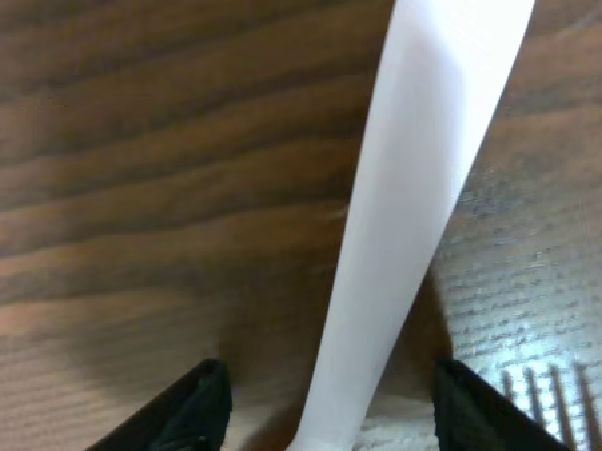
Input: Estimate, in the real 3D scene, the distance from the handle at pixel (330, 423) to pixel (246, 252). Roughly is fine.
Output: 4cm.
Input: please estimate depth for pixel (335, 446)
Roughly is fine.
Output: 10cm.
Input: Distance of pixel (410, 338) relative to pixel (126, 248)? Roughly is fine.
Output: 6cm.
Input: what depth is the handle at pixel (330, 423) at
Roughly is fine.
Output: 10cm.
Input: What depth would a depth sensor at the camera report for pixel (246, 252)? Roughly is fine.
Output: 9cm.
